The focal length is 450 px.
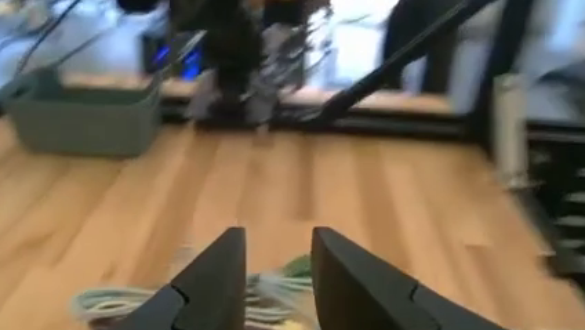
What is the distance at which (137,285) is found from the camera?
39.1 cm

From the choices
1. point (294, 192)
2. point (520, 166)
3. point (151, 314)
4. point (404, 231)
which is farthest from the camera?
point (520, 166)

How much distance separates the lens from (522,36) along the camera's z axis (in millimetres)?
608

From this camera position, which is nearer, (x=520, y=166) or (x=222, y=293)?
(x=222, y=293)

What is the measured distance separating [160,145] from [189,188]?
0.12 metres

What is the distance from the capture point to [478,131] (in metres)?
0.68

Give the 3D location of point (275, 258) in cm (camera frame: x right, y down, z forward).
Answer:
(-1.8, 9.2, 43.9)

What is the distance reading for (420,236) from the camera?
0.49 m

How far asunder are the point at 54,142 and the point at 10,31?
431.8cm

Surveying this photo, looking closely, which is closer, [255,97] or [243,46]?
[243,46]

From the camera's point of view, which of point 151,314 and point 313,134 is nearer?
point 151,314

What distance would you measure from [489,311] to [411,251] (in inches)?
3.46

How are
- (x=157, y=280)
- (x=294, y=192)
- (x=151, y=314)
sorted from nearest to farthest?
(x=151, y=314) → (x=157, y=280) → (x=294, y=192)

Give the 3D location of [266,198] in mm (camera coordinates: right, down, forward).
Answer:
(-32, 39, 530)

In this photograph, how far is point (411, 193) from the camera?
561 mm

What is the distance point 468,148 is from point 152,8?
0.49 metres

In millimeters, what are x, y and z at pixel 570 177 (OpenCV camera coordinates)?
(399, 18, 693)

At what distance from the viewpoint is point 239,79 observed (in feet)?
2.15

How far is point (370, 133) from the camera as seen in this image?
0.69m

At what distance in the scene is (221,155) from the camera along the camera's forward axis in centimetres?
61.0

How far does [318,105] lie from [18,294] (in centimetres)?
49.1

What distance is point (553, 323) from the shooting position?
1.309ft

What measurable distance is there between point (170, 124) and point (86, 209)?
235 millimetres
